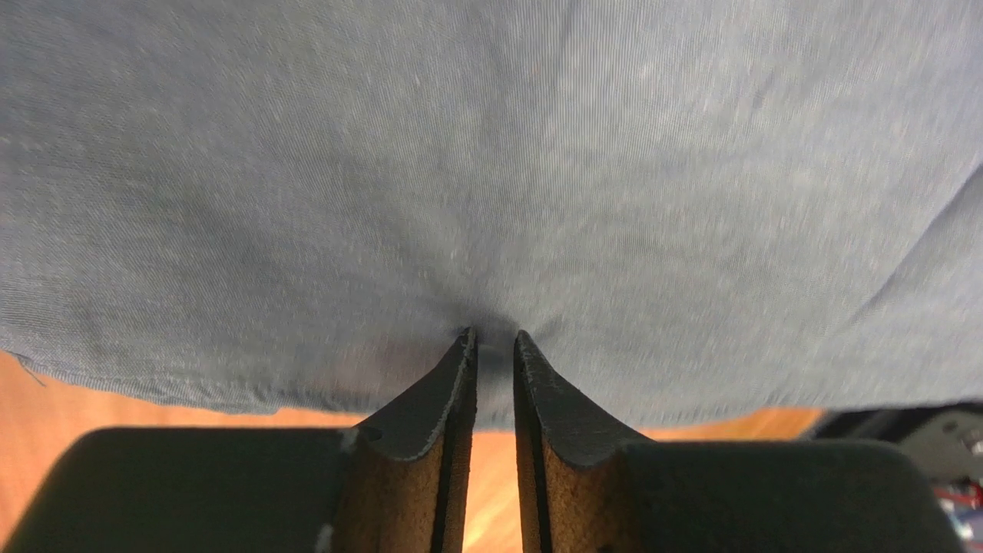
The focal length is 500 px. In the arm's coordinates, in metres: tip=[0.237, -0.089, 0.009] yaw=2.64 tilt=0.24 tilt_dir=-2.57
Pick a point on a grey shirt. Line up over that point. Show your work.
Grey shirt: pixel (496, 173)
Going straight down, the gripper lands at: (494, 333)
Gap right in the picture ≈ 0.000 m
Gap up in the picture ≈ 0.052 m
Picture right, in the arm's axes = (cos(yaw), sin(yaw)) = (cos(2.64), sin(2.64)) = (-0.877, 0.481)
Picture up, in the arm's axes = (-sin(yaw), cos(yaw)) = (-0.481, -0.877)
Move = gap right × picture right + gap up × picture up = 0.000 × (-0.877, 0.481) + 0.052 × (-0.481, -0.877) = (-0.025, -0.046) m
Goal = tip + move = (0.237, -0.089) + (-0.025, -0.046) = (0.212, -0.135) m
Length of the move = √((-0.025)² + (-0.046)²) = 0.052 m
Lined up before moving (within 0.02 m)? 0.052 ≥ 0.02, so no
